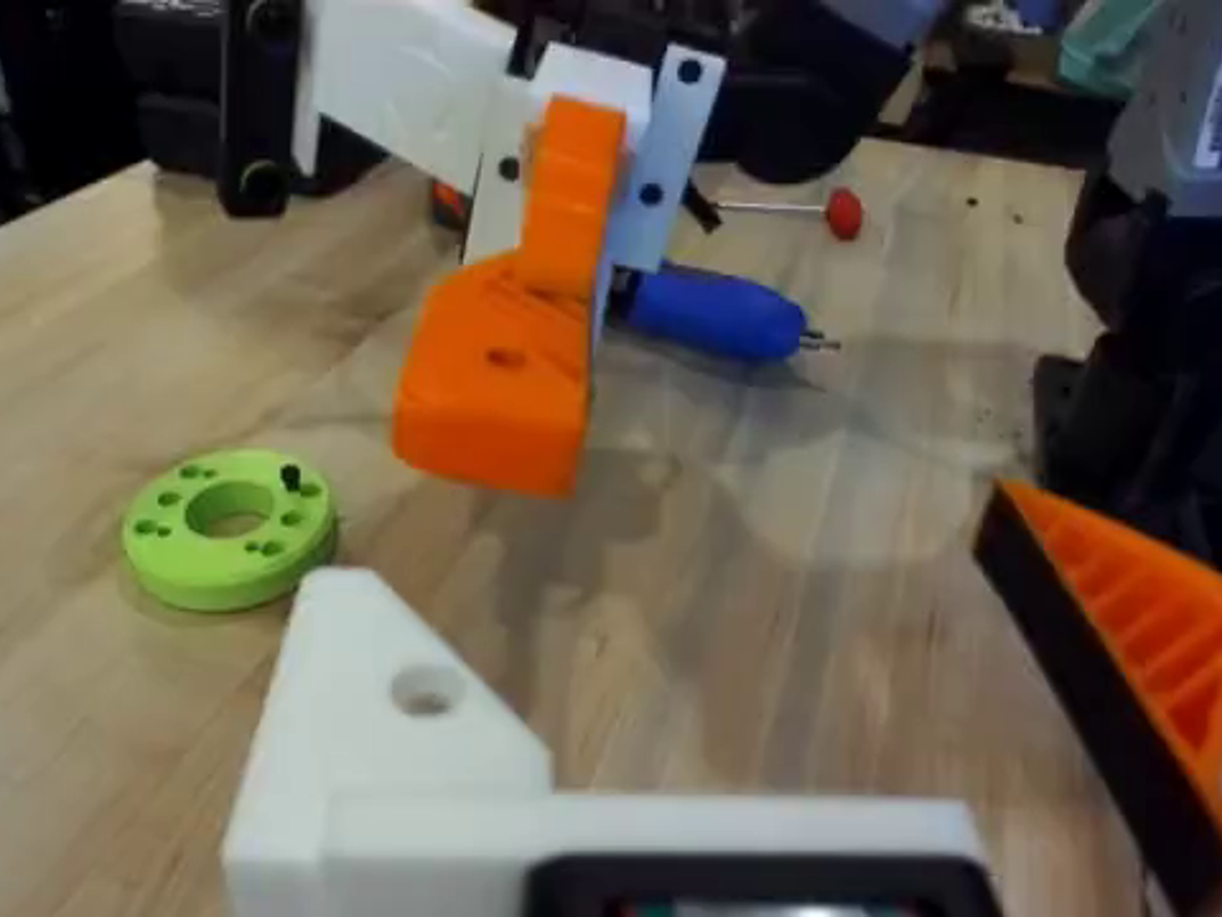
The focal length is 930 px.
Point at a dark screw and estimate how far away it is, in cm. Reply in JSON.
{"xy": [291, 477], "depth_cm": 41.1}
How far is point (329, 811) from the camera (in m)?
0.102
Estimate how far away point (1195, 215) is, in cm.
35.7
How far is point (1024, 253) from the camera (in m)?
0.698
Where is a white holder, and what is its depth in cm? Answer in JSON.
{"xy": [388, 739], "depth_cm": 11.4}
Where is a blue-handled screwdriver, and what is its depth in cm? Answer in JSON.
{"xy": [721, 312], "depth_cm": 53.2}
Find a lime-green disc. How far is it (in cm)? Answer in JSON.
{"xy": [230, 531], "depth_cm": 41.7}
